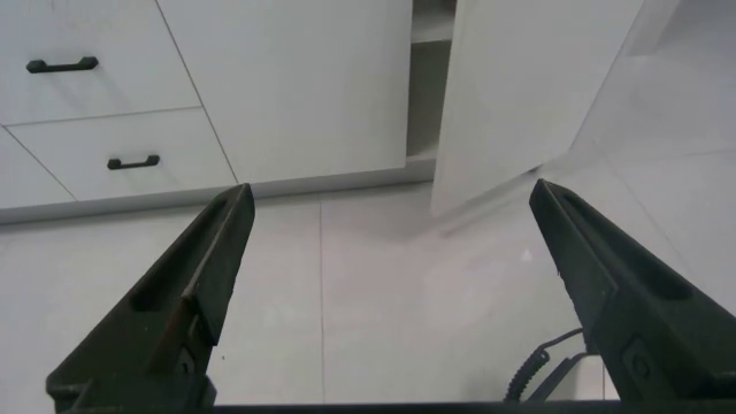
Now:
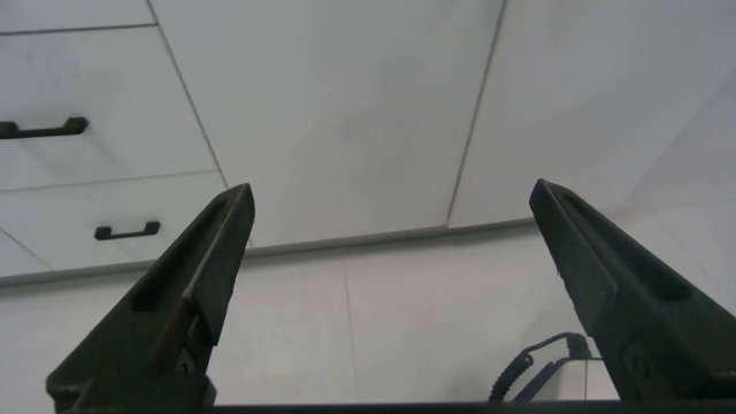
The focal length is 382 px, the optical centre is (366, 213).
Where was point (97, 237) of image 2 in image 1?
[109, 167]
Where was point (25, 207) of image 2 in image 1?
[53, 138]
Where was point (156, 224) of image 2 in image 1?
[156, 158]
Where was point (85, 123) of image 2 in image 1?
[96, 62]
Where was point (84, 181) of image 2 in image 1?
[96, 114]
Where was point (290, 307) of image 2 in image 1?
[270, 239]
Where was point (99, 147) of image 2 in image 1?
[107, 83]
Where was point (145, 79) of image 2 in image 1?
[137, 23]
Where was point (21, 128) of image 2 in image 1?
[47, 64]
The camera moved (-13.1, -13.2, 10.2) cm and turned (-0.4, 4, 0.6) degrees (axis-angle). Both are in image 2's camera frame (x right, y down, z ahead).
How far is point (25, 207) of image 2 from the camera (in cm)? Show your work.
In image 1: (53, 138)
Lens distortion: small
Without the rotation = (53, 138) rotated by (0.4, -4, -0.6) degrees = (4, 134)
Disparity in y = 134 - 207 = -73 px
Pixels from centre = 134 - 213 = -79 px
Depth = (focal length × move down - pixels from centre × move ahead) / disparity = (382 × (-13.2) - (-79) × 10.2) / (-73) = (-5042.4 - (-805.8)) / (-73) = -4236.6 / (-73) = 58.0 cm
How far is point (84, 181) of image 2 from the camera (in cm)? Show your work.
In image 1: (96, 114)
Lens distortion: small
Without the rotation = (96, 114) rotated by (0.4, -4, -0.6) degrees = (52, 109)
Disparity in y = 109 - 181 = -72 px
Pixels from centre = 109 - 213 = -104 px
Depth = (focal length × move down - pixels from centre × move ahead) / disparity = (382 × (-13.2) - (-104) × 10.2) / (-72) = (-5042.4 - (-1060.8)) / (-72) = -3981.6 / (-72) = 55.3 cm
